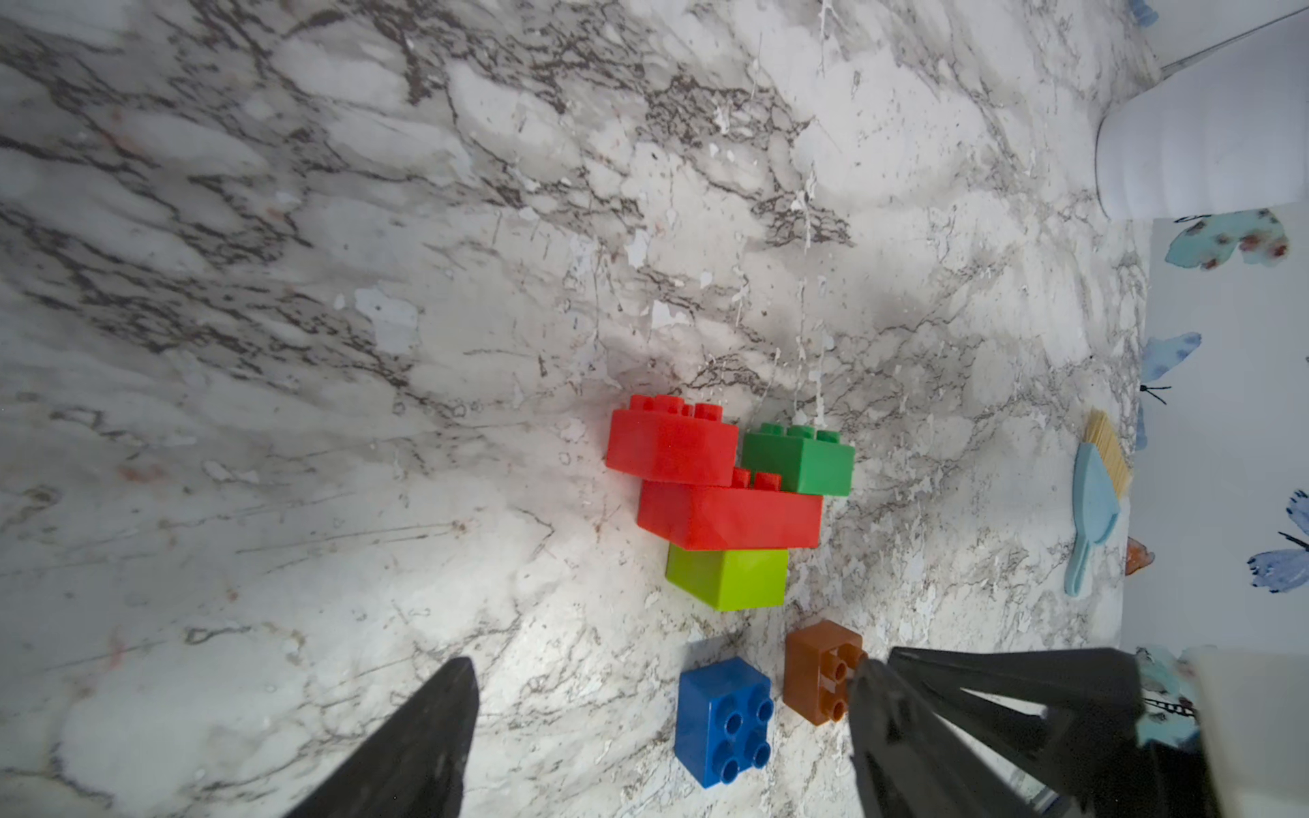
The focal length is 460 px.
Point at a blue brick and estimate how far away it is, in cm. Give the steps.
Pixel: (725, 694)
Opposite edges: (677, 719), (767, 725)
Size in pixels = sqrt((767 - 677)**2 + (725 - 719)**2) = 90 px
True size ~ 3.5 cm
Depth = focal length * true size / size in pixels = 460 * 3.5 / 90 = 17.9 cm
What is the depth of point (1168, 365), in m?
0.556
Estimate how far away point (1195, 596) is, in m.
0.536
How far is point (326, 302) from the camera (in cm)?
11.6
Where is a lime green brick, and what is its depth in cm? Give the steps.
Pixel: (733, 581)
Opposite edges: (666, 575), (785, 582)
Size in pixels = sqrt((785 - 666)**2 + (582 - 575)**2) = 119 px
True size ~ 4.3 cm
Depth = focal length * true size / size in pixels = 460 * 4.3 / 119 = 16.6 cm
